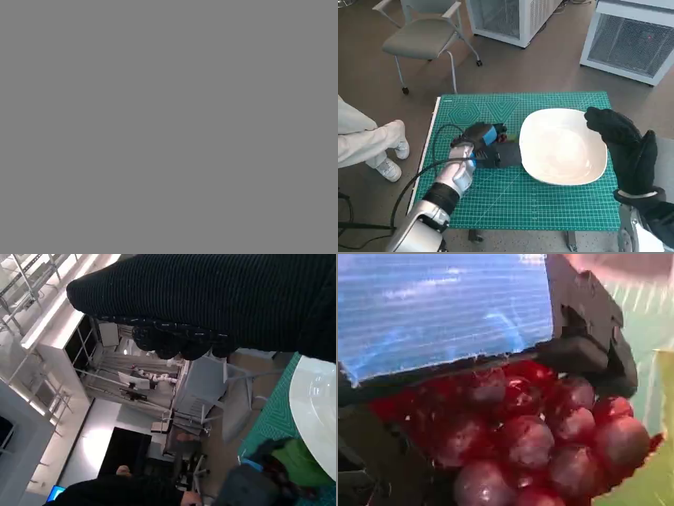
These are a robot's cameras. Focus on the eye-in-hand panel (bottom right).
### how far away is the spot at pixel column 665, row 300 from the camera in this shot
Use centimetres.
Its depth is about 29.9 centimetres.

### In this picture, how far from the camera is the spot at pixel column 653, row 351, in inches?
Approximately 9.8 inches.

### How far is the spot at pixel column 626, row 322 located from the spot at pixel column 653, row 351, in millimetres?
About 43 millimetres.

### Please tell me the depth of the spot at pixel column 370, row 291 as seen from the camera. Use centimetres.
5.4 centimetres from the camera.

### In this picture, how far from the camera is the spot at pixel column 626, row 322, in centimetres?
Depth: 28.2 centimetres.

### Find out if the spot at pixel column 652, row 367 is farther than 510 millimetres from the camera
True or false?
False

